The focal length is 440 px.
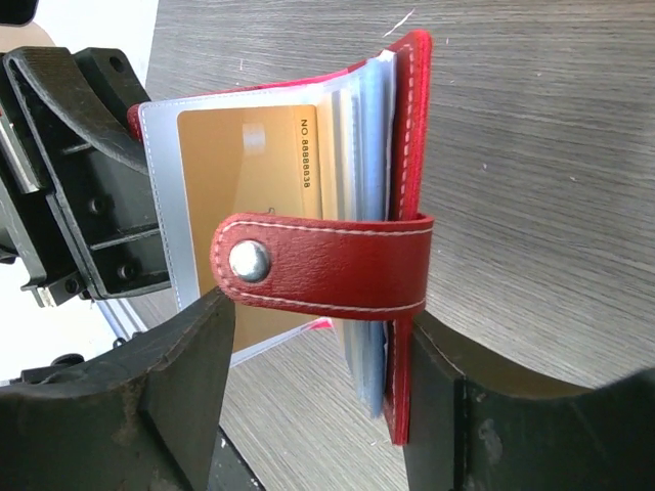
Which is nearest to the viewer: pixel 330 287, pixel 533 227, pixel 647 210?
pixel 330 287

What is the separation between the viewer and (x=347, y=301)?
0.322 ft

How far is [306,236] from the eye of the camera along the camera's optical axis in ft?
0.31

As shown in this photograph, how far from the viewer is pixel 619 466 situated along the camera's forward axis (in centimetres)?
3.8

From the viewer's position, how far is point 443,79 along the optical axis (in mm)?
255

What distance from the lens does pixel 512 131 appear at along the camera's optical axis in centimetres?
22.6

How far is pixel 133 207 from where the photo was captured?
0.18 m

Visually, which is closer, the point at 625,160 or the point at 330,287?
the point at 330,287

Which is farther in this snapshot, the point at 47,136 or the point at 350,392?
the point at 350,392

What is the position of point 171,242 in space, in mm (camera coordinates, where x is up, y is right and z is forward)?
(1, -48, 135)

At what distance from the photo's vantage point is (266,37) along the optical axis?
0.38m

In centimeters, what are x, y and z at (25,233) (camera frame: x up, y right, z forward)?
(0.5, -11.7, 16.8)

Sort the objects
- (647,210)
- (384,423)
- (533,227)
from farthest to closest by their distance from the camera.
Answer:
(384,423) > (533,227) > (647,210)

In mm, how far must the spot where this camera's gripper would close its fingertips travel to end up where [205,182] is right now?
51

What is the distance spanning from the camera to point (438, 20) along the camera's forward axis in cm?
25.8

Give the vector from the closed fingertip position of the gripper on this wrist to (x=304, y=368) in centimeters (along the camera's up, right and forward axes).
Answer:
(-7.8, -1.1, 19.1)

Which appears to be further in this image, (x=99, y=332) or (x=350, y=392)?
(x=99, y=332)

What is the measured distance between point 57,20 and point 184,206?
58.9cm

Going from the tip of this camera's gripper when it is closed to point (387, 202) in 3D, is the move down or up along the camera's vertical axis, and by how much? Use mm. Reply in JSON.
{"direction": "up", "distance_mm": 28}

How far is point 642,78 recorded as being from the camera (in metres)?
0.19

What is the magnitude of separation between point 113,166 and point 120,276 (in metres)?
0.05

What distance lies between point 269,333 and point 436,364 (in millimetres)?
76

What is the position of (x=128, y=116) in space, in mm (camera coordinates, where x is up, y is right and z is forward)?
(52, -81, 177)

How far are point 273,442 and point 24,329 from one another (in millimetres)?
542

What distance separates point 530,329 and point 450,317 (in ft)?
0.14

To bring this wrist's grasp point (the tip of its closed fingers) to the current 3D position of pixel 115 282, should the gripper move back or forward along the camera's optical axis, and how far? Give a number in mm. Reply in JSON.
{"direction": "forward", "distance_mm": 32}
